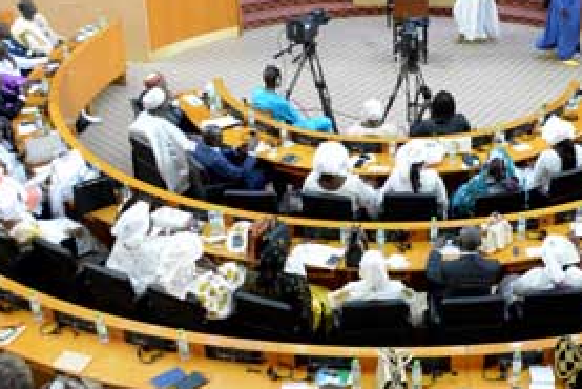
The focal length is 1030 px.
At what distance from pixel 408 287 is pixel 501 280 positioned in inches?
29.3

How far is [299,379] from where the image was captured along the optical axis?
6.92 m

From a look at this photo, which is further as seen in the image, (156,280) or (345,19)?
(345,19)

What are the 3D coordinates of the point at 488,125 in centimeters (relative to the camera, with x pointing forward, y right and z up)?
(1229, 238, 84)

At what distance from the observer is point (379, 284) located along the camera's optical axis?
7569 millimetres

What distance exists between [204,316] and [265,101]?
3.83 meters

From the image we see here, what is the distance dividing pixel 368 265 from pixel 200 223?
2.02 meters

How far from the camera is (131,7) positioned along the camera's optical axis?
1436cm

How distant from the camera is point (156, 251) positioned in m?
8.21

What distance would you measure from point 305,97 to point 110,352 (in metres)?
6.81

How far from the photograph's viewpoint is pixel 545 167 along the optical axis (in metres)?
9.33

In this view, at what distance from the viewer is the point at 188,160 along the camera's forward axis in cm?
1029

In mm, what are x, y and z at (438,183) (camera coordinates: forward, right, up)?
(9169, 1315, 94)

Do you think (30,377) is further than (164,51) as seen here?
No

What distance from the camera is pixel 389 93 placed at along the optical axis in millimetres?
13469

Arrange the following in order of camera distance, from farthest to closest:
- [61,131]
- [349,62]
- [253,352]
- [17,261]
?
[349,62] → [61,131] → [17,261] → [253,352]

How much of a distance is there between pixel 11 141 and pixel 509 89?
20.7ft

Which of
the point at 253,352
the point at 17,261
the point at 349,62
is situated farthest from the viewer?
the point at 349,62

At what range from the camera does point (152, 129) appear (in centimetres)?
1024

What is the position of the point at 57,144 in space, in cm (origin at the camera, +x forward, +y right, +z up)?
(1034, -225, 49)

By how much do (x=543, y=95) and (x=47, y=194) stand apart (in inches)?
259

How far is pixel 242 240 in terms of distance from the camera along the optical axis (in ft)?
28.5
